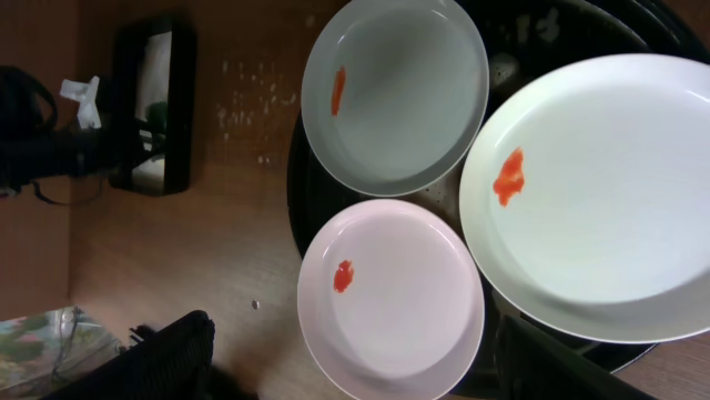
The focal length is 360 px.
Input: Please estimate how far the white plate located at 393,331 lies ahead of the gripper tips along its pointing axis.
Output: Approximately 195 mm
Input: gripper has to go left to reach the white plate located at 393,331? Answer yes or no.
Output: No
